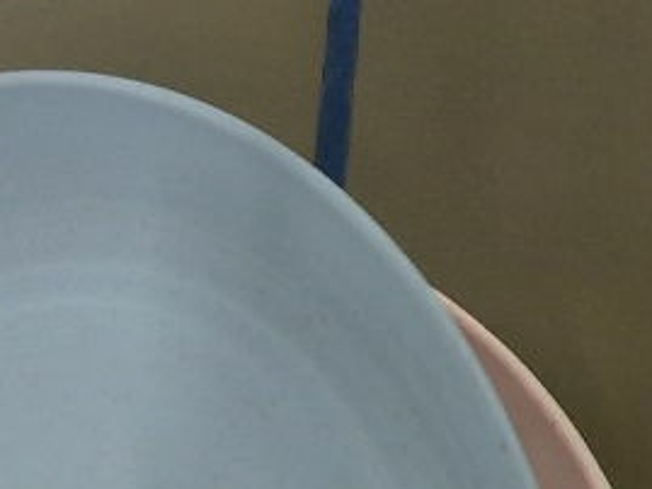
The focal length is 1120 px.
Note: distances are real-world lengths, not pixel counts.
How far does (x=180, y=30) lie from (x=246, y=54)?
0.02m

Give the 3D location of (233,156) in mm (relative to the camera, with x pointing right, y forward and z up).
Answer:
(-16, 197, 15)

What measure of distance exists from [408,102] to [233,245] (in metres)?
0.12

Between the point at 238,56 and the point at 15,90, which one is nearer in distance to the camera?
the point at 15,90

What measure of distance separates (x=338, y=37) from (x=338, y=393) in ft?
0.49

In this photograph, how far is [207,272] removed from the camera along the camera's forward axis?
204 mm

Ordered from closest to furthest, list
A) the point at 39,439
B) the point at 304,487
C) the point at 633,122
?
the point at 304,487, the point at 39,439, the point at 633,122

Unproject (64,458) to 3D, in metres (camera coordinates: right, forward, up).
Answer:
(-0.046, 0.214, -0.038)

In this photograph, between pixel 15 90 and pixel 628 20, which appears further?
pixel 628 20

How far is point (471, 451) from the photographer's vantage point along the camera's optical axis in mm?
177

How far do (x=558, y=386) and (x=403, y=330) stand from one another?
0.10 m

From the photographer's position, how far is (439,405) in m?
0.18

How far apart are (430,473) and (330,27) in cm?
16.7

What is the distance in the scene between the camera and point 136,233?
208 millimetres

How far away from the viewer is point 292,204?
194 mm

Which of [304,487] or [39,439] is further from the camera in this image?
[39,439]

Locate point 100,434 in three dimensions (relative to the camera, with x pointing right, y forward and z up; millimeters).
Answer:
(-40, 212, -34)

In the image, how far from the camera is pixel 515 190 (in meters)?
0.28

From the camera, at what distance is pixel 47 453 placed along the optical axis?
215mm

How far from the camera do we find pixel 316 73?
31.6 centimetres

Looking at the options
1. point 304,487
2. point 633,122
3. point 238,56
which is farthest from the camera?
point 238,56

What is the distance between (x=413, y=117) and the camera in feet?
0.99
